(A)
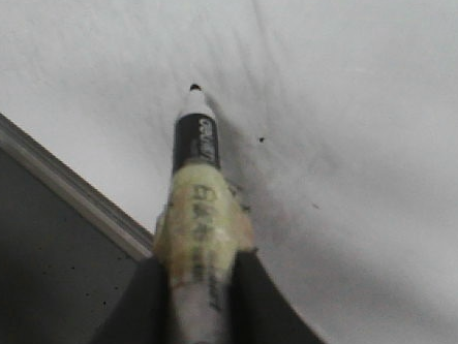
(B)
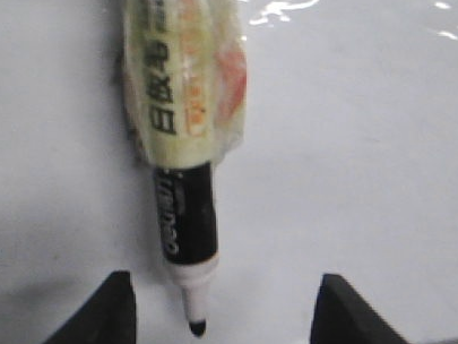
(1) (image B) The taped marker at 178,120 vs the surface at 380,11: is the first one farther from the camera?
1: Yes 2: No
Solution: 2
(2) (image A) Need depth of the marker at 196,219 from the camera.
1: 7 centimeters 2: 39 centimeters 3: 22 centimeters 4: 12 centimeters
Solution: 4
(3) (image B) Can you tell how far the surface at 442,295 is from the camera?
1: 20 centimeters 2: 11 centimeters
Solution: 1
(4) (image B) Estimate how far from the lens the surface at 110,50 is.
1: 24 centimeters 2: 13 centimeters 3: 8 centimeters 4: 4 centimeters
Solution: 2
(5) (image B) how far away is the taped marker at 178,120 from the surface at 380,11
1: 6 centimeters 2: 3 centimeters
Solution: 1
